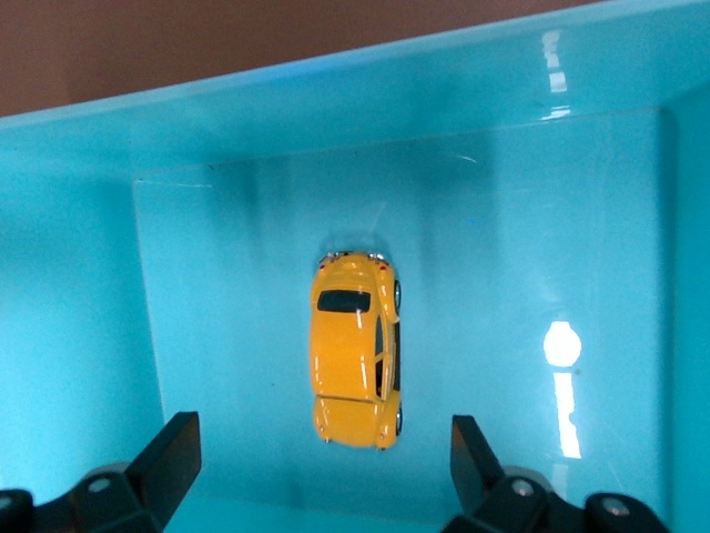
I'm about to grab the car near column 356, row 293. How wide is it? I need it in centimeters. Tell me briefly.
Looks like 4.9 cm.
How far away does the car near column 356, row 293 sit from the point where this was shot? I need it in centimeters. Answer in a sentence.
The camera is 21.0 cm from the car near column 356, row 293.
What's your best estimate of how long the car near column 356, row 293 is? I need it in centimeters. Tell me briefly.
Probably 10.2 cm.
